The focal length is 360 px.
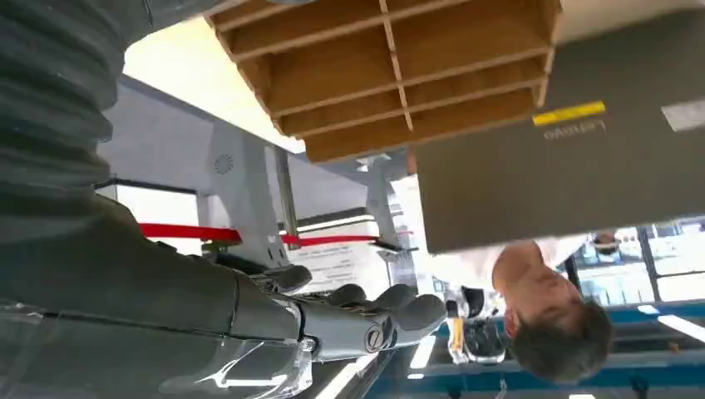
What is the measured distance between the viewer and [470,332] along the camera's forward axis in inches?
77.34

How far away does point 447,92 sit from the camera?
0.275m

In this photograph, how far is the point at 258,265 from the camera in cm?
146.3

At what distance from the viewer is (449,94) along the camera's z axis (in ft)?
0.901

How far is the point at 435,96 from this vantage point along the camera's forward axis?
27.6 centimetres

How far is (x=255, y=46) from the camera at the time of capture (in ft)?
0.756

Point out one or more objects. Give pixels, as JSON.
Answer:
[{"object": "tray", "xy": [391, 74]}]

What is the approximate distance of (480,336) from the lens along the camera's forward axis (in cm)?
195.0
